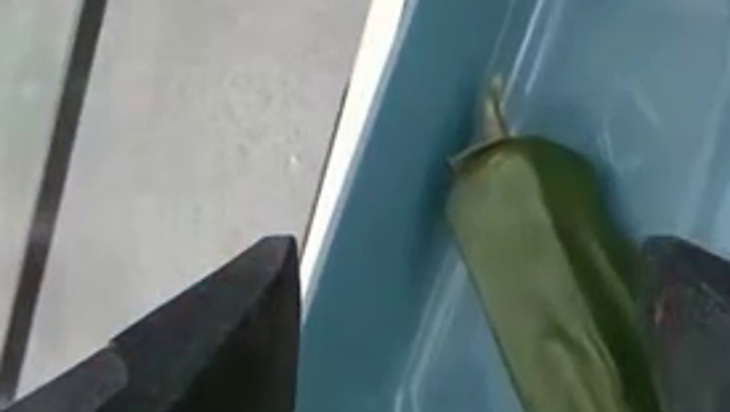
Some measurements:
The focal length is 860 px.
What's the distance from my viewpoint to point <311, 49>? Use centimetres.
About 133.7 centimetres
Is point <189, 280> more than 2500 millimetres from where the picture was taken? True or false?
False
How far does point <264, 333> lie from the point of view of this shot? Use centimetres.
About 8.6 centimetres
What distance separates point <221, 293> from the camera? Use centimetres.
About 8.9 centimetres
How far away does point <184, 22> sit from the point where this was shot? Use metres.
About 1.497 metres
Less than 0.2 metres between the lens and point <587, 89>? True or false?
False
